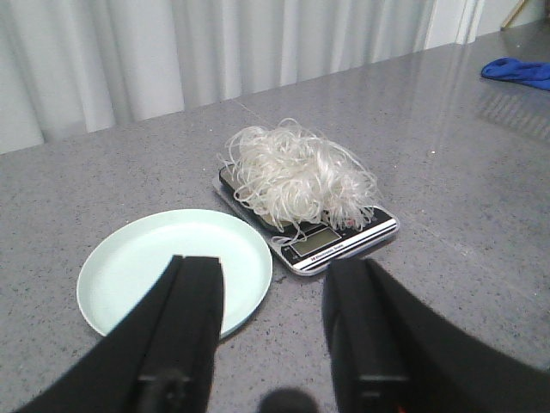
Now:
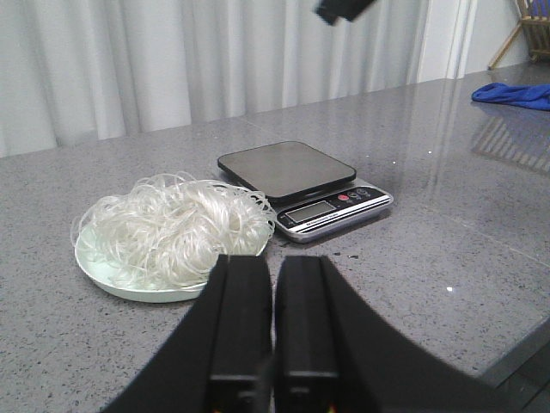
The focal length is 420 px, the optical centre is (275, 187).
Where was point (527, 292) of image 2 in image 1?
[521, 343]
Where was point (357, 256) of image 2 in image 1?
hidden
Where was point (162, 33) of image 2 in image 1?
[150, 15]
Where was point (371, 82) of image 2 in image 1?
[376, 49]
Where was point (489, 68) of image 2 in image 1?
[502, 28]
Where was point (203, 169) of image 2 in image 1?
[197, 175]
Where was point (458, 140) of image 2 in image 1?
[463, 134]
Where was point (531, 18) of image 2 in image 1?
out of view
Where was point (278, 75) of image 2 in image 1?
[277, 50]
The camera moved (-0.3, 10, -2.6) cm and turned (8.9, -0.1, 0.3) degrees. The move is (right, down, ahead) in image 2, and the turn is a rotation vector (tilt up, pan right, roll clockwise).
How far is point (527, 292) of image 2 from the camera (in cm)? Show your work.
Same point in image 1: (521, 343)
Lens distortion: small
Corrected for the turn = (521, 343) rotated by (-8.9, 0.1, -0.3) degrees = (541, 421)
Parallax in y = 421 - 292 = 129 px
Pixels from centre = 421 - 187 = 234 px
Depth = (focal length * move down - pixels from centre * move ahead) / parallax = (420 * 10 - 234 * (-2.6)) / 129 = (4200 - (-608.4)) / 129 = 4808.4 / 129 = 37.3 cm
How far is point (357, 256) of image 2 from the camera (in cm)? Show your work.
Same point in image 1: hidden, so can't triangulate
Depth by eye: about 41.5 cm
